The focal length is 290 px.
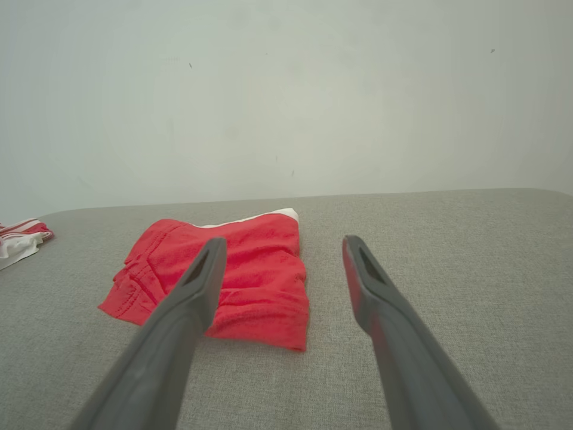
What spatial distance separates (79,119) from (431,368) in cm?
91.8

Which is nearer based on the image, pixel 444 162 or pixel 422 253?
pixel 422 253

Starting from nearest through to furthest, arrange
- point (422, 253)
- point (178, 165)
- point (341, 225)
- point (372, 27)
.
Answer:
point (422, 253) < point (341, 225) < point (372, 27) < point (178, 165)

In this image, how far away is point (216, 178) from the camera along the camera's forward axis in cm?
73.2

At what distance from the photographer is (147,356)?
6.4cm

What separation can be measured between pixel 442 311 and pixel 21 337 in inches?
16.29

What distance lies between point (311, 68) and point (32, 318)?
1.932 feet

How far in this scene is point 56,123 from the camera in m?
0.766

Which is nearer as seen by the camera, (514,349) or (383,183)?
(514,349)

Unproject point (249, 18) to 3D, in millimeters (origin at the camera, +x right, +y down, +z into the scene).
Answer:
(-71, -374, 583)

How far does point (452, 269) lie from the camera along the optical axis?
11.50 inches

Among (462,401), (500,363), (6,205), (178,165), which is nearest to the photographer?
(462,401)

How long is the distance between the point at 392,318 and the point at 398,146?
1.979ft

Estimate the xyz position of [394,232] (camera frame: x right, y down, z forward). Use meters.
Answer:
(0.138, 0.022, 0.368)

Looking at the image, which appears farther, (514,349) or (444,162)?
(444,162)

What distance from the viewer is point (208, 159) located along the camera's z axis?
0.717 m

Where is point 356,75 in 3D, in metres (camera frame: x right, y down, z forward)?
(0.136, -0.269, 0.581)

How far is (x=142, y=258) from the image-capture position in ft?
0.823

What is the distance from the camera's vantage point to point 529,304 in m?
0.238

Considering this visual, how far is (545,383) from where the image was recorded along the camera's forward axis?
178 mm

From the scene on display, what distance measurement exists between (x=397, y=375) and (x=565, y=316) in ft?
0.865

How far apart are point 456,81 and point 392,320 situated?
0.622 meters

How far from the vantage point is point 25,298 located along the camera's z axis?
0.345m
